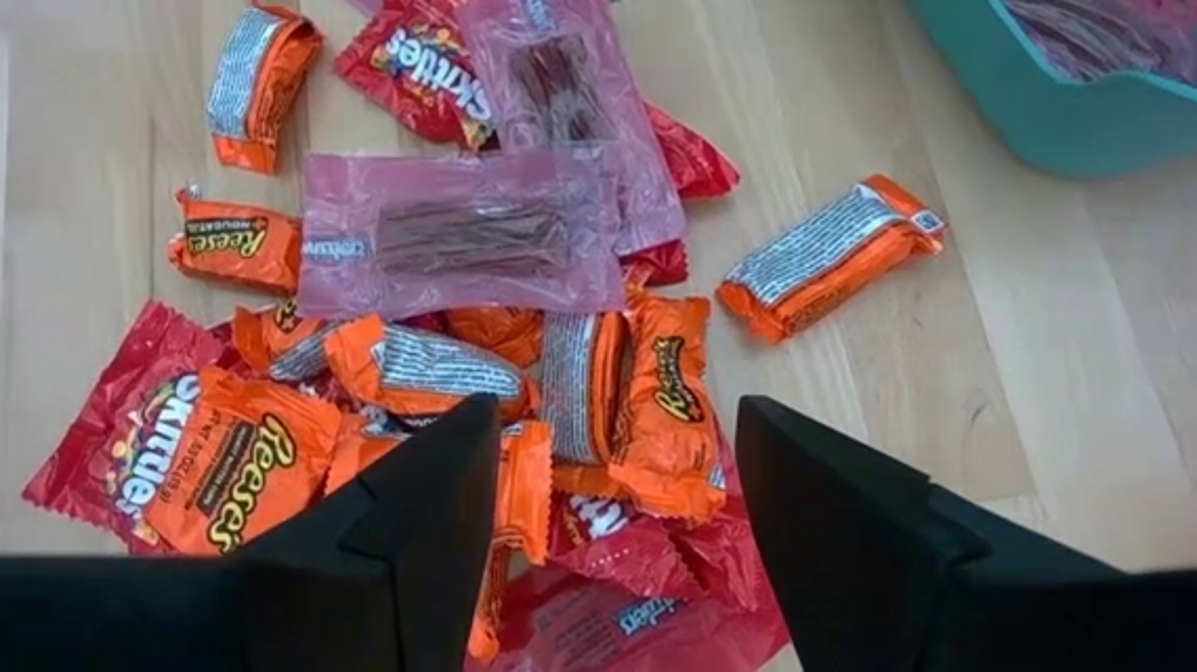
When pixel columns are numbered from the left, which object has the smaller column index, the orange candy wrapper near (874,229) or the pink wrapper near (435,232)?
the pink wrapper
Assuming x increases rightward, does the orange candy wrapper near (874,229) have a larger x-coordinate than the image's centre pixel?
yes
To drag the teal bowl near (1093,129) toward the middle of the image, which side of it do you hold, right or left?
left
